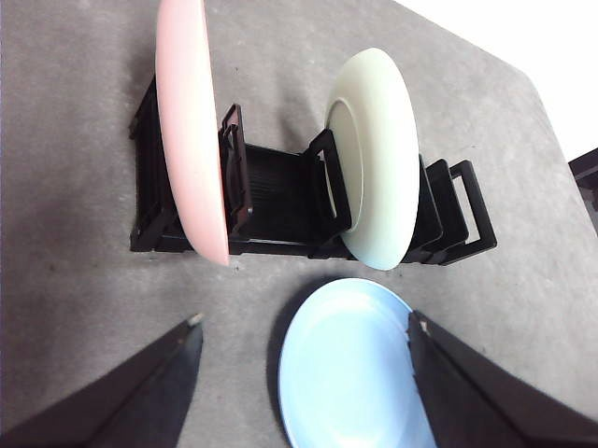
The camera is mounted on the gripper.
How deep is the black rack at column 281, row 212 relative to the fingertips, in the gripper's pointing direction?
30.6cm from the fingertips.
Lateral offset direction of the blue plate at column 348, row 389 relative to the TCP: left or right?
The answer is right.
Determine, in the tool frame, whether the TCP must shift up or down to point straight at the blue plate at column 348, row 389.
The gripper should go down.
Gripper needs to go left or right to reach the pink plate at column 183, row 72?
My answer: left.
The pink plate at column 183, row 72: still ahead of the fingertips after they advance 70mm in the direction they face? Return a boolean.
True
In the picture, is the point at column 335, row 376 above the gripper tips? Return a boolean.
False.
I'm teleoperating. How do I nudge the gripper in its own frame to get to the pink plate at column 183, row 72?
It's 6.5cm left, 6.8cm up and 13.1cm forward.
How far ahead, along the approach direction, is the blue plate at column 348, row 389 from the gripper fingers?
21.7cm from the fingertips.
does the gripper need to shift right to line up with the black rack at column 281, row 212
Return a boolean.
False
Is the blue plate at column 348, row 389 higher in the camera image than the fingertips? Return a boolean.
False.
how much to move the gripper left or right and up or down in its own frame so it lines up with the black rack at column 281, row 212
The gripper should go 2.6cm left and 7.0cm down.
